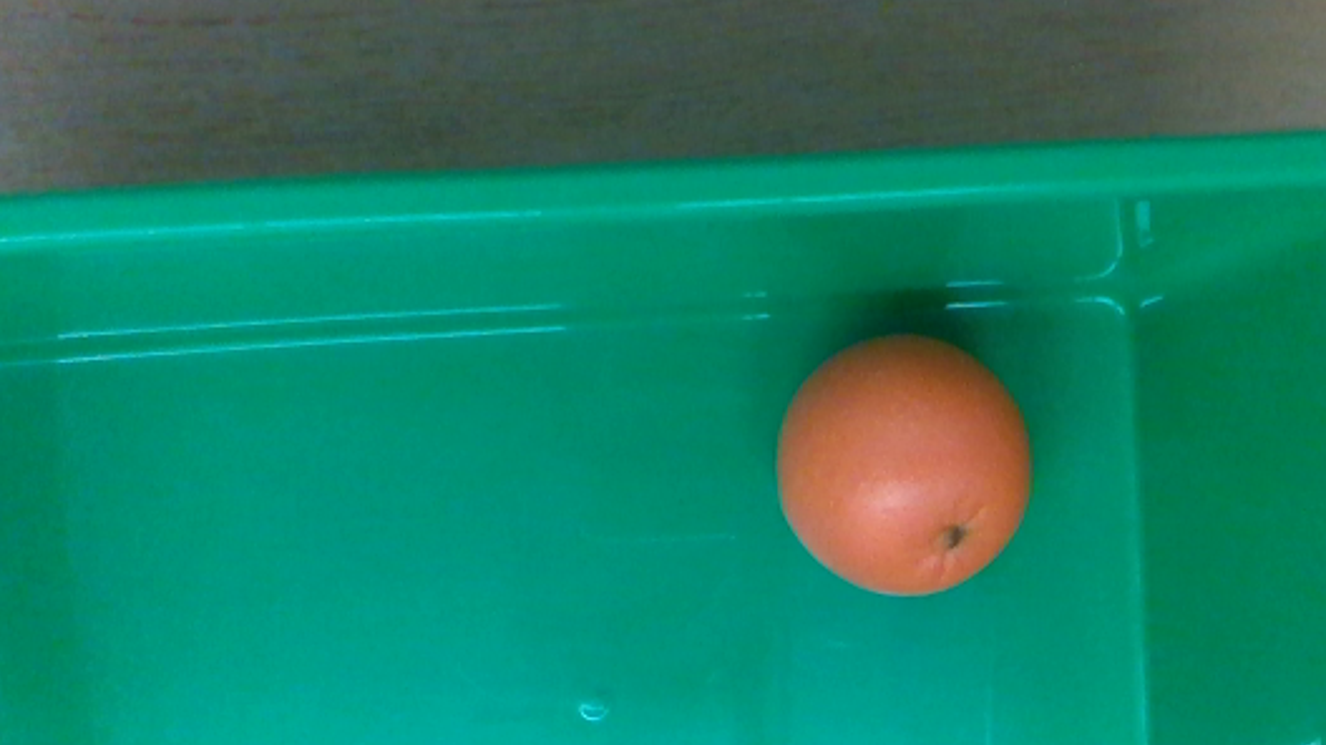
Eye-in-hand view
Input: Ignore everything else; how wide is the orange (m)? Roughly is fine. Reply in plain English.
Output: I'd put it at 0.07m.
Input: what is distance between the green plastic bin at pixel [1289, 494] and the wooden tabletop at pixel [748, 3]
(Unit: m) Roughly is fine. Reply in plain English.
Output: Estimated: 0.21m.
Input: Next: the green plastic bin or the wooden tabletop, which is closer to the camera? Reply in plain English.
Output: The nearer one is the green plastic bin.
